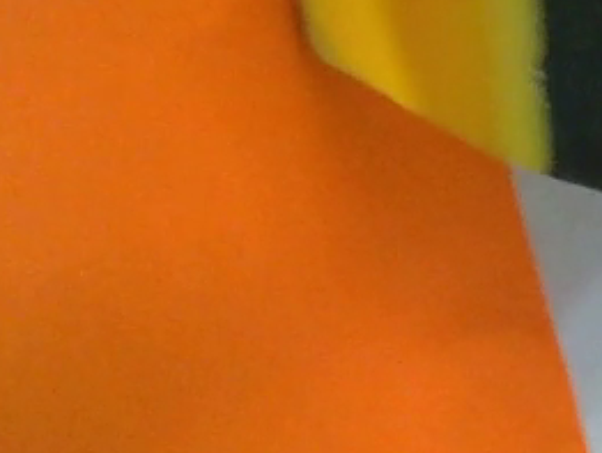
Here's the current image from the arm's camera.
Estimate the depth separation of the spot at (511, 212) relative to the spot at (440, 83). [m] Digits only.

0.049

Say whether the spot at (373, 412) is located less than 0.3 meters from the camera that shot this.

Yes

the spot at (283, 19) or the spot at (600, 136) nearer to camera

spot at (600, 136)

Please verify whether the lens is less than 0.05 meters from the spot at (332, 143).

No

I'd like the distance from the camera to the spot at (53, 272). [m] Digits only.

0.105

